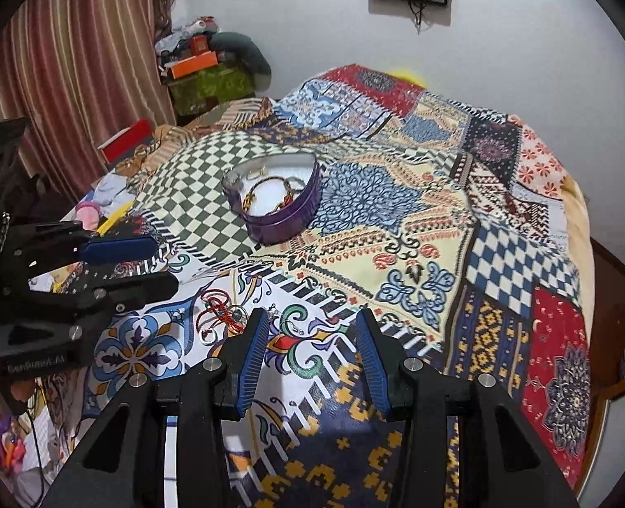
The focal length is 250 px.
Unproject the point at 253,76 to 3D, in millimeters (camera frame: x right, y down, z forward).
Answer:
(-407, -1241, 1434)

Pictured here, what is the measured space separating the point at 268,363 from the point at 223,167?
0.253m

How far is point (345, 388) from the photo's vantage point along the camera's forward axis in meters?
0.121

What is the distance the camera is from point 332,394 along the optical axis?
11.9cm

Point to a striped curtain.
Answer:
[78, 64]

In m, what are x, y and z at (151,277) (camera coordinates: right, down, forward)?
(-0.087, 0.013, 0.118)

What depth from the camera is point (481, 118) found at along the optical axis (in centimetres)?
47.5

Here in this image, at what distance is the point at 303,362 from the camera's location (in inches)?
5.20

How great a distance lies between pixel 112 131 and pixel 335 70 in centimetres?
156.8

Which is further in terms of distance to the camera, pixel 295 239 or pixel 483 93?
pixel 483 93

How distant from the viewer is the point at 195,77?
3.681 feet

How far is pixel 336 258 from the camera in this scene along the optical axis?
17.7 centimetres

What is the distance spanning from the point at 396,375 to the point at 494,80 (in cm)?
139.8

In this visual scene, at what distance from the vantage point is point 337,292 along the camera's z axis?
0.161 meters

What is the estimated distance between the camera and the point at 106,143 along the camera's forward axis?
80.9 centimetres

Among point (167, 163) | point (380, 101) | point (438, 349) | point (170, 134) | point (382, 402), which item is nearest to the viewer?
point (382, 402)

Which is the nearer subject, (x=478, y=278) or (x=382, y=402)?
(x=382, y=402)

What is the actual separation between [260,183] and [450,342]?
0.221 m
